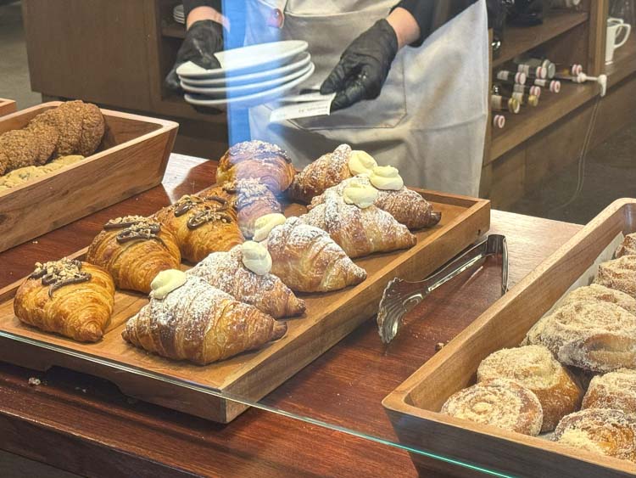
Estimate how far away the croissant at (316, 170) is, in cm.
99.5
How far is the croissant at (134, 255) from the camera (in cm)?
87.4
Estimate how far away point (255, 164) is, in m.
1.048
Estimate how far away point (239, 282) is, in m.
0.762
